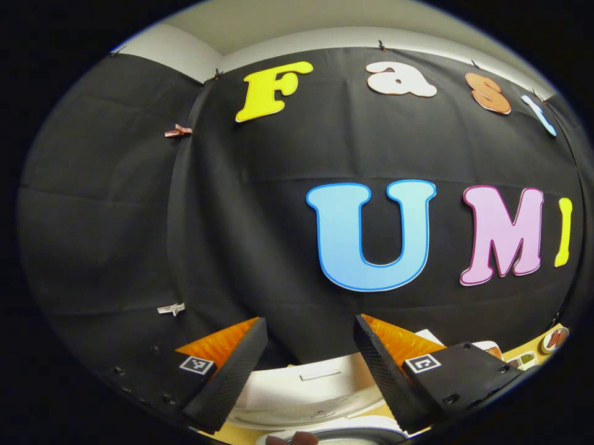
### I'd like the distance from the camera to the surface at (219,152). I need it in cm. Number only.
60.8

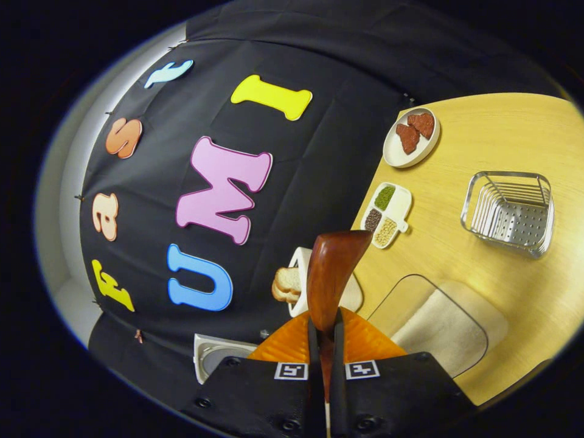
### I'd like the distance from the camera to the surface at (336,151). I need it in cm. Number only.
64.1

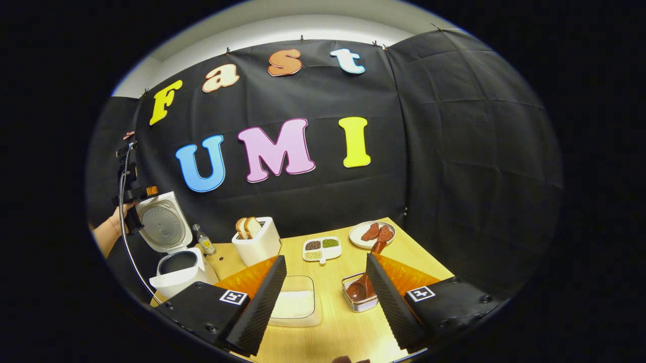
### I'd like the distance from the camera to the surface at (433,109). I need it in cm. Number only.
64.8

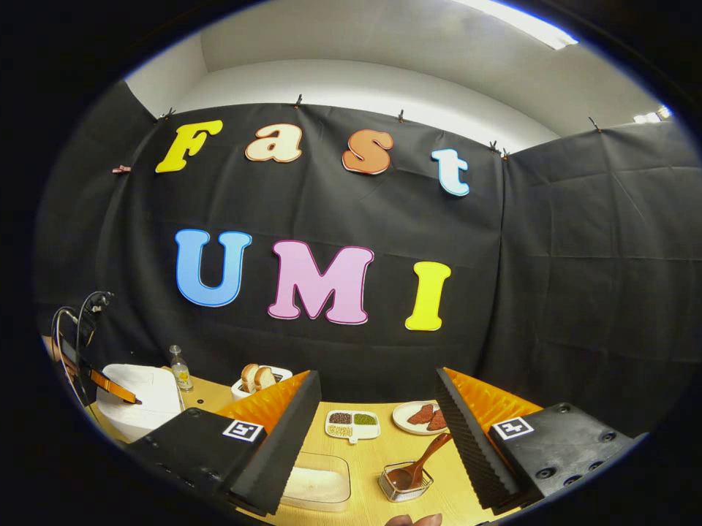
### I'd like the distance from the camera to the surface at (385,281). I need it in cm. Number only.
84.0

